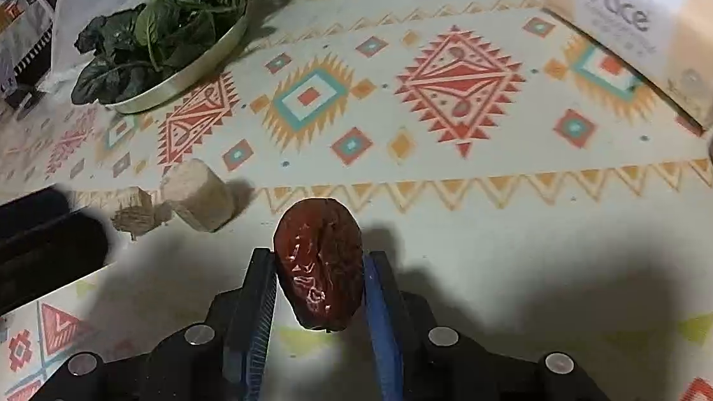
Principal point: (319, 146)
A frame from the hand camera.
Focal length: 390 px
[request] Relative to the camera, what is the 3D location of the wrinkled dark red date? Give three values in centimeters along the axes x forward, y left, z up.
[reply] [10.9, -0.1, -3.1]
